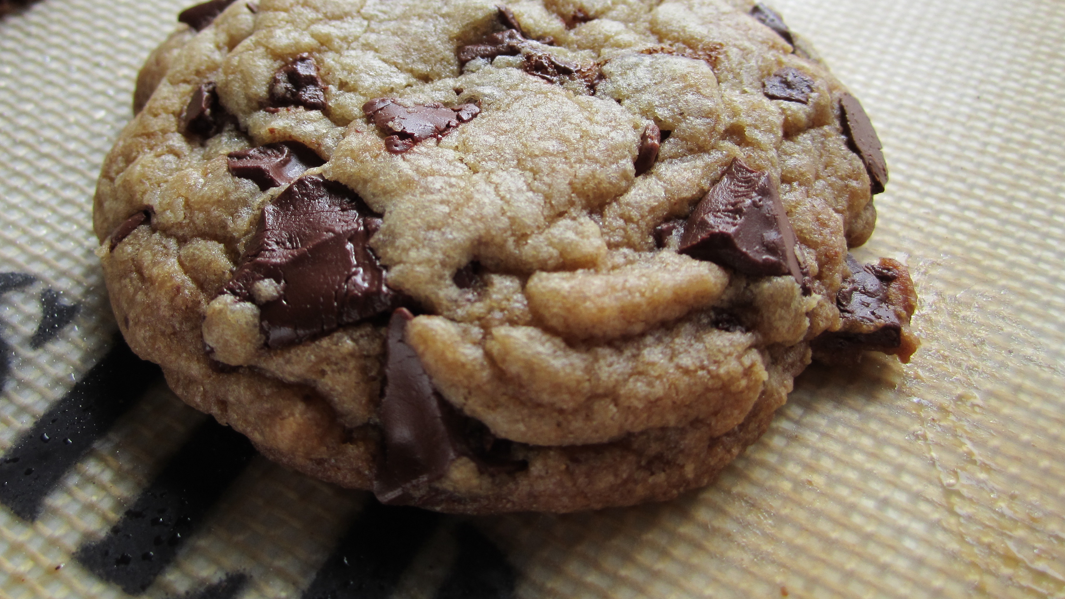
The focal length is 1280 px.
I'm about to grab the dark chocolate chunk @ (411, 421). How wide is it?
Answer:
0.8 cm.
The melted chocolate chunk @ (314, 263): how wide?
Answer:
1.8 cm.
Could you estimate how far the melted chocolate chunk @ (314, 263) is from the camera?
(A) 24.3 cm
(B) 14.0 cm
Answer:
B
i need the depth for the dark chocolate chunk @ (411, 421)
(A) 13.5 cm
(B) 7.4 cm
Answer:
A
